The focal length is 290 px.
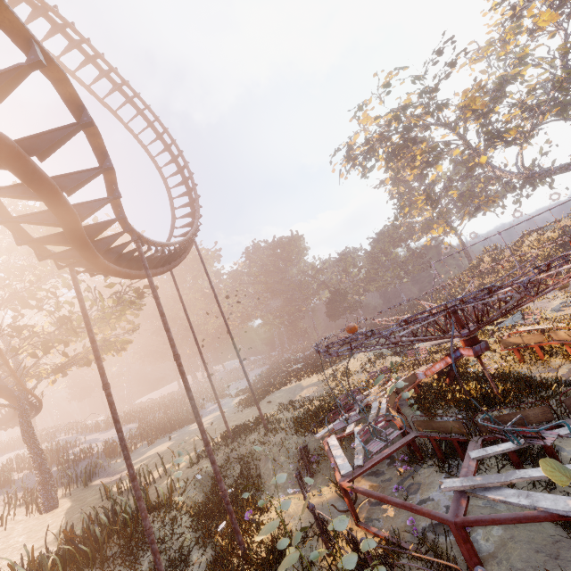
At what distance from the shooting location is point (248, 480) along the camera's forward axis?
11.9 m

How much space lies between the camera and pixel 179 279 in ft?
212

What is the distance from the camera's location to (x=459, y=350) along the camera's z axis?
9922 mm

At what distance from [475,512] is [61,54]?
25.3 meters

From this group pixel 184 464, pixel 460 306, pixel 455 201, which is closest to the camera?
pixel 460 306

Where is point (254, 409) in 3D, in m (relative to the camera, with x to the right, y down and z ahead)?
(-2.39, 9.66, 22.16)

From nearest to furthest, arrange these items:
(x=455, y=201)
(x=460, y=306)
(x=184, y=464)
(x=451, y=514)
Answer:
(x=451, y=514) → (x=460, y=306) → (x=184, y=464) → (x=455, y=201)

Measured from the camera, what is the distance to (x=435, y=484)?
282 inches

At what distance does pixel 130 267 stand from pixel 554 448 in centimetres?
1332

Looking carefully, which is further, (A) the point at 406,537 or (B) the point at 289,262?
(B) the point at 289,262

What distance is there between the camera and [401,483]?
27.1 ft

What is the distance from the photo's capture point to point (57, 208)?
513 cm

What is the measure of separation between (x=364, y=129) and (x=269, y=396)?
29.4 meters

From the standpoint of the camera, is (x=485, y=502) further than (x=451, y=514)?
Yes

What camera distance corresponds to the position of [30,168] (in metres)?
4.27

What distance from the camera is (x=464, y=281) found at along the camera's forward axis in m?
42.7

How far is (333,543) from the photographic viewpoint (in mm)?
6871

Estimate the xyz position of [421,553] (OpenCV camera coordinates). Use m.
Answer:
(2.72, 5.36, 5.70)

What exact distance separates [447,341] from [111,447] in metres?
28.8

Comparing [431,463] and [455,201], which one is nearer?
[431,463]

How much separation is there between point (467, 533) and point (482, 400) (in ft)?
17.6

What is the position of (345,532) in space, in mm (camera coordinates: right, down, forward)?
(1491, 6106, 7066)

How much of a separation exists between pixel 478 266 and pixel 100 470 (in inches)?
1855
